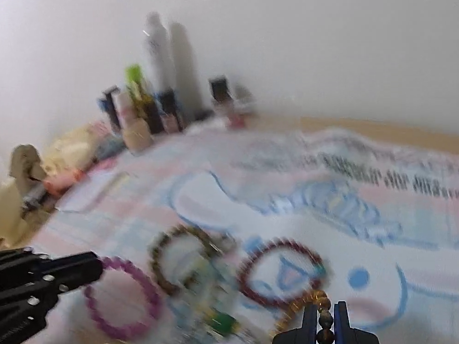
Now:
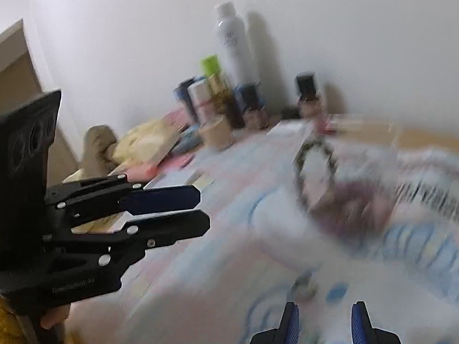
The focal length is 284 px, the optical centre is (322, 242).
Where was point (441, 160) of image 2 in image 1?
[340, 136]
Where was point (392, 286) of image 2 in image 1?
[303, 231]
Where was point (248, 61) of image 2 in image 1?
[168, 68]
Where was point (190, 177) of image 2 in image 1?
[114, 177]
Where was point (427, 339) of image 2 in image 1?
[342, 268]
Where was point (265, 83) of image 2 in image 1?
[181, 89]
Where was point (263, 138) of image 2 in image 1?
[179, 137]
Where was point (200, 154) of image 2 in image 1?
[123, 156]
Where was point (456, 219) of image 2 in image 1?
[357, 177]
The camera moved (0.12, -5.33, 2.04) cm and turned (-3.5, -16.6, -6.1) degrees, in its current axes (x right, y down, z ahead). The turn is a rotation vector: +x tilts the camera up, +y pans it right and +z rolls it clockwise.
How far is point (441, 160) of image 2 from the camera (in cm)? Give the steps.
Match in image 1: (340, 136)
Lens distortion: too large to triangulate
Depth ≈ 28.1 cm
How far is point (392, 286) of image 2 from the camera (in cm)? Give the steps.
Match in image 1: (303, 231)
Lens distortion: small
Without the rotation = (303, 231) rotated by (3.5, 16.6, 6.1) degrees = (389, 215)
Shift in y = 215 - 286 = -71 px
Pixels from centre = 215 - 242 = -27 px
Depth = (focal length · move down - pixels from centre · move ahead) / shift = (284 · (-5.33) - (-27) · 2.04) / (-71) = (-1513.72 - (-55.08)) / (-71) = -1458.64 / (-71) = 20.5 cm
